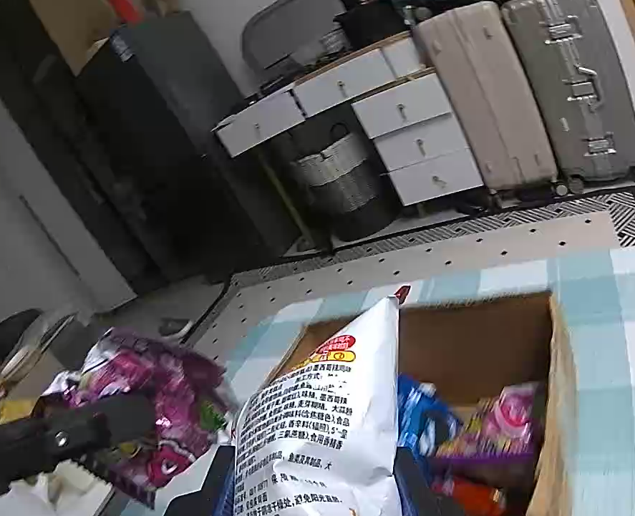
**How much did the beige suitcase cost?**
I can't tell from the photo.

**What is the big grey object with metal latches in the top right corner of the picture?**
It is a hard-shell suitcase.

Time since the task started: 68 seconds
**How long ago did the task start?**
68 seconds ago

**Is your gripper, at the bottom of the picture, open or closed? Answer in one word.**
Open

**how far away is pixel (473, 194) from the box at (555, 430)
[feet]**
Looks like 5.4 feet.

